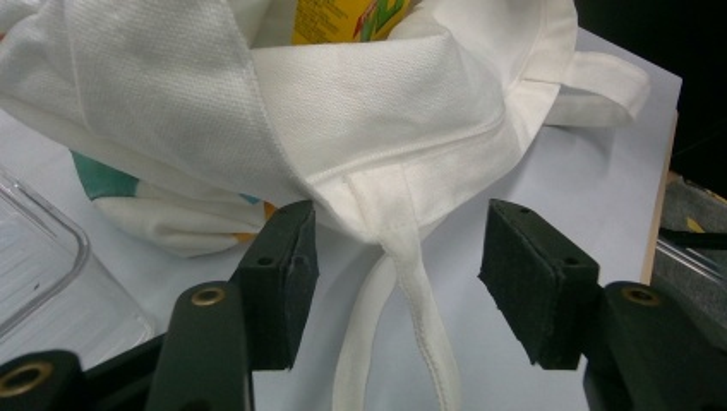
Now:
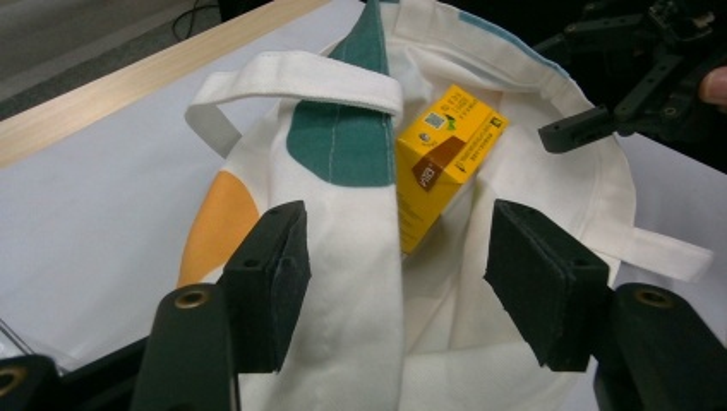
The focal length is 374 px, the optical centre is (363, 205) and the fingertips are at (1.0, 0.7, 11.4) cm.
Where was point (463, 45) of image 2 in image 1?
out of view
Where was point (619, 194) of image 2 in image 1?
[563, 27]
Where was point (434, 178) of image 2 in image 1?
out of view
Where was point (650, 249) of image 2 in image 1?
[589, 69]
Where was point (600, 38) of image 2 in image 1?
out of view
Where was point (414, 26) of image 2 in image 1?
out of view
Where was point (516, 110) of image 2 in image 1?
out of view
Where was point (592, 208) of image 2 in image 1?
[536, 46]
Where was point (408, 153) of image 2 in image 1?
out of view
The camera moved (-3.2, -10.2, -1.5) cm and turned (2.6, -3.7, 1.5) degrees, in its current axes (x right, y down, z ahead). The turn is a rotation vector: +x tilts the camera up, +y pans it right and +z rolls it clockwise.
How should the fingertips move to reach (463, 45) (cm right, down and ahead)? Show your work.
Match in image 1: out of view, so can't triangulate
Depth by eye: about 25.5 cm
Right of the camera: about 6.9 cm
Down from the camera: about -11.1 cm
From the fingertips = (right, down, depth) - fingertips = (6.9, -11.1, 25.5) - (1.0, 0.7, 11.4) = (5.9, -11.8, 14.1) cm
If I closed now, would that point be between the fingertips? no
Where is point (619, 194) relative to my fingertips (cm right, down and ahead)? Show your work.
Match in image 1: (563, 27)
Lens distortion: small
Corrected for the turn = (563, 27) rotated by (-2.6, 3.7, -1.5) degrees = (586, 36)
Disparity in y = 36 - 194 = -158 px
Pixels from centre = 36 - 205 = -169 px
Depth = (focal length * move down - pixels from centre * move ahead) / disparity = (374 * (-10.2) - (-169) * (-1.5)) / (-158) = (-3814.8 - 253.5) / (-158) = -4068.3 / (-158) = 25.7 cm
Right of the camera: about 17.8 cm
Down from the camera: about -0.8 cm
From the fingertips = (right, down, depth) - fingertips = (17.8, -0.8, 25.7) - (1.0, 0.7, 11.4) = (16.8, -1.5, 14.3) cm
If I closed now, would that point be between the fingertips? no
